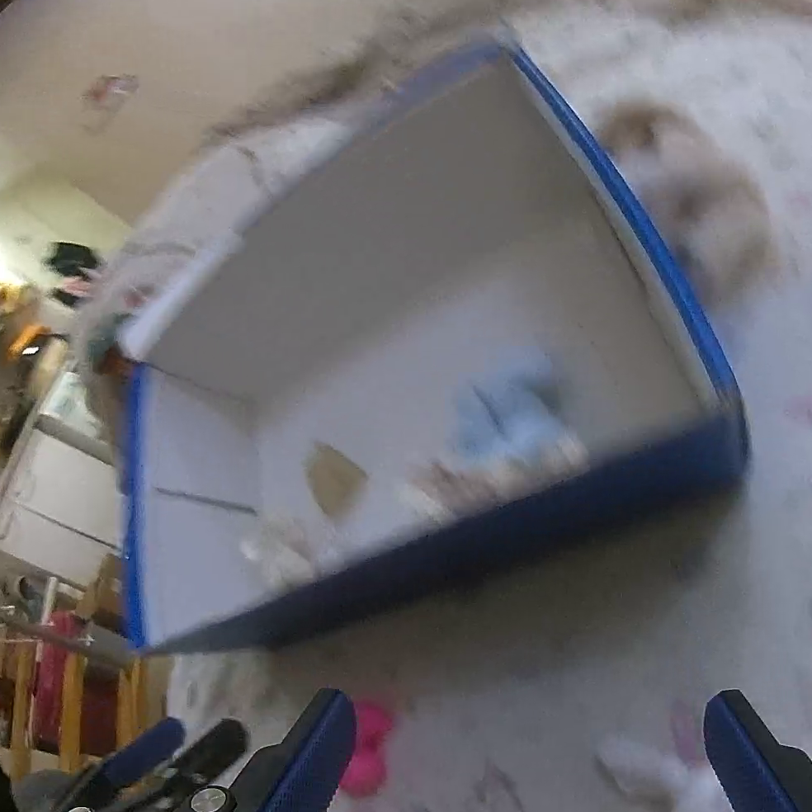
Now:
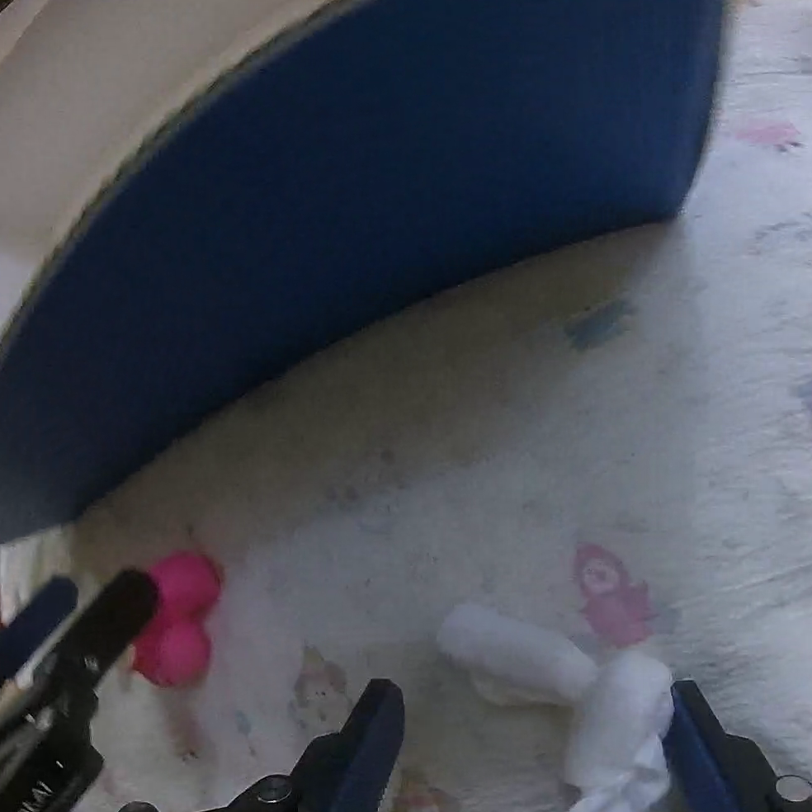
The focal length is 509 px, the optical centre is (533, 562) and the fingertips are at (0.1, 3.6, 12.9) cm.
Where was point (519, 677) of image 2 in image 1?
[644, 775]
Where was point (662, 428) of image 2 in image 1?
[726, 631]
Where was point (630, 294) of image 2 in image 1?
[711, 544]
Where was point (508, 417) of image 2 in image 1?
[638, 624]
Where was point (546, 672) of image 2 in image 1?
[660, 772]
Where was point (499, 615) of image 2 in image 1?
[625, 743]
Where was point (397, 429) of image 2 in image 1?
[565, 628]
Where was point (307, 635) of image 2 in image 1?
[489, 756]
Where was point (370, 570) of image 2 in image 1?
[539, 715]
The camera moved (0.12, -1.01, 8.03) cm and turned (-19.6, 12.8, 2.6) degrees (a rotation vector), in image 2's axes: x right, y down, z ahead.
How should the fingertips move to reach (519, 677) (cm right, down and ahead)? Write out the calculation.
Match in image 1: (644, 775)
Lens distortion: too large to triangulate
Estimated depth ≈ 11.4 cm
Right of the camera = (x − centre x) × depth / focal length = (519 − 533) × 11.4 / 509 = -0.3 cm
Down from the camera = (y − centre y) × depth / focal length = (677 − 562) × 11.4 / 509 = 2.6 cm
From the fingertips = (right, down, depth) − fingertips = (-0.3, 2.6, 11.4) − (0.1, 3.6, 12.9) = (-0.4, -1.0, -1.5) cm
Would closing now pinch that exact spot? maybe
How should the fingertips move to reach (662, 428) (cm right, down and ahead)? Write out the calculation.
Match in image 1: (726, 631)
Lens distortion: too large to triangulate
Estimated depth ≈ 11.0 cm
Right of the camera ≈ 2.9 cm
Down from the camera ≈ -3.0 cm
From the fingertips = (right, down, depth) − fingertips = (2.9, -3.0, 11.0) − (0.1, 3.6, 12.9) = (2.8, -6.6, -1.9) cm
Would closing now pinch that exact spot? no
